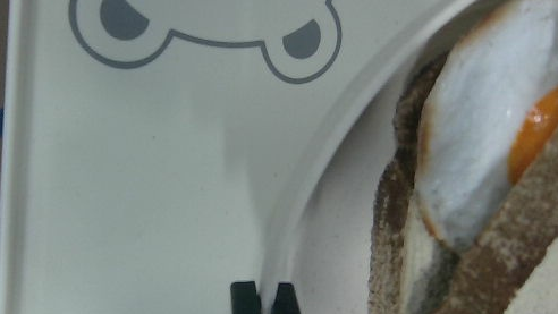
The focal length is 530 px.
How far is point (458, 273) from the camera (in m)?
0.166
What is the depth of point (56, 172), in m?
0.188
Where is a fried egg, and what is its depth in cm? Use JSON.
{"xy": [507, 84], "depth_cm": 15.7}
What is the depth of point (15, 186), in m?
0.184
